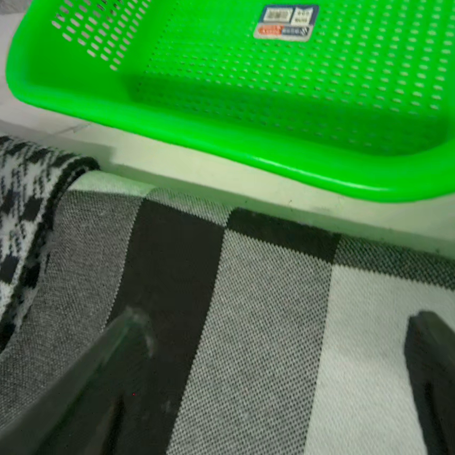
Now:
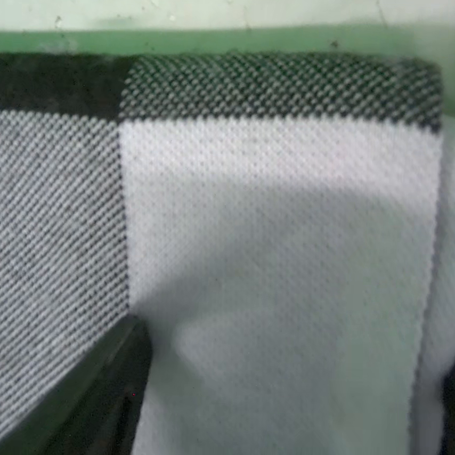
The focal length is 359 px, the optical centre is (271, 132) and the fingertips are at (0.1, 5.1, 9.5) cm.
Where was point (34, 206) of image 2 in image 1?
[278, 295]
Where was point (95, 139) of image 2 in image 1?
[319, 269]
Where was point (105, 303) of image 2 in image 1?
[308, 355]
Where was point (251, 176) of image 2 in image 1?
[394, 304]
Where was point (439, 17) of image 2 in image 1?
out of view
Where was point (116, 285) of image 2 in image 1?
[315, 346]
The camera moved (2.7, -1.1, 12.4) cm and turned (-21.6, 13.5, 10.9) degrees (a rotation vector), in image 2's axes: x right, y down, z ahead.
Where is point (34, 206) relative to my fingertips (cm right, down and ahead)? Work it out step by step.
In image 1: (278, 295)
Lens distortion: small
With the camera's turn undone = (278, 295) rotated by (21.6, -13.5, -10.9) degrees = (211, 155)
Disparity in x = 211 - 34 = 177 px
Pixels from centre = 211 - 271 = -60 px
Depth = (focal length * move right - pixels from centre * move ahead) / disparity = (359 * 2.7 - (-60) * 12.4) / 177 = (969.3 - (-744)) / 177 = 1713.3 / 177 = 9.7 cm
Right of the camera = (x - centre x) * depth / focal length = (34 - 271) * 9.7 / 359 = -6.4 cm
Down from the camera = (y - centre y) * depth / focal length = (206 - 132) * 9.7 / 359 = 2.0 cm
Offset = (right, down, depth) - fingertips = (-6.4, 2.0, 9.7) - (0.1, 5.1, 9.5) = (-6.5, -3.1, 0.2) cm
Would the fingertips close on that exact spot? no
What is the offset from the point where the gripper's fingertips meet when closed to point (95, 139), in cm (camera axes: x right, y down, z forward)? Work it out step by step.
In image 1: (319, 269)
Lens distortion: small
With the camera's turn undone = (319, 269) rotated by (21.6, -13.5, -10.9) degrees = (244, 124)
Disparity in x = 244 - 95 = 149 px
Pixels from centre = 244 - 271 = -27 px
Depth = (focal length * move right - pixels from centre * move ahead) / disparity = (359 * 2.7 - (-27) * 12.4) / 149 = (969.3 - (-334.8)) / 149 = 1304.1 / 149 = 8.8 cm
Right of the camera = (x - centre x) * depth / focal length = (95 - 271) * 8.8 / 359 = -4.3 cm
Down from the camera = (y - centre y) * depth / focal length = (139 - 132) * 8.8 / 359 = 0.2 cm
Offset = (right, down, depth) - fingertips = (-4.3, 0.2, 8.8) - (0.1, 5.1, 9.5) = (-4.4, -4.9, -0.7) cm
Would the fingertips close on that exact spot? no
